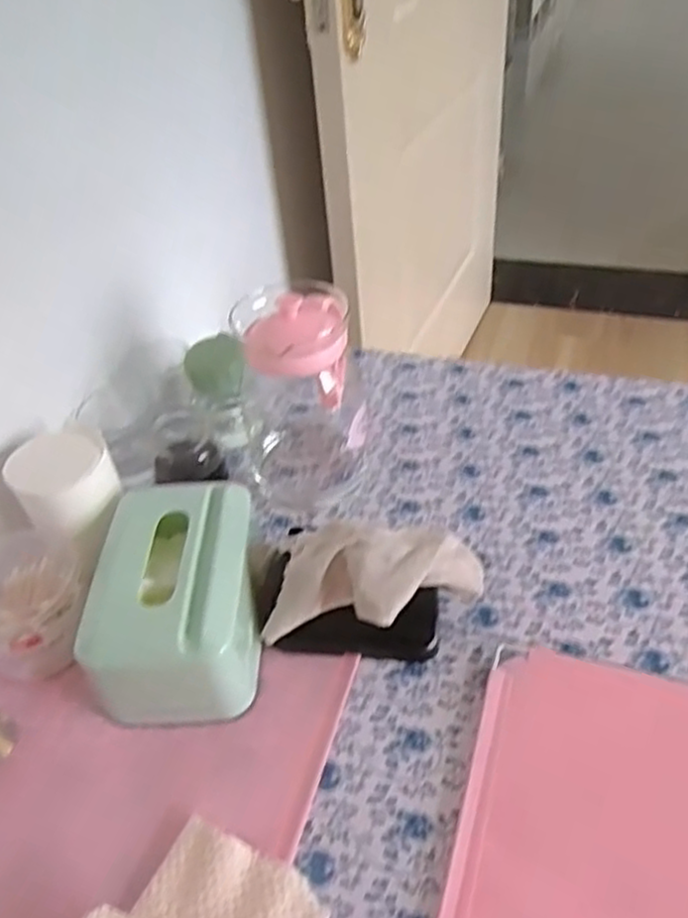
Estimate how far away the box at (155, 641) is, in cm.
57.6
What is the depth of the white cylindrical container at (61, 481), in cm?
61.6
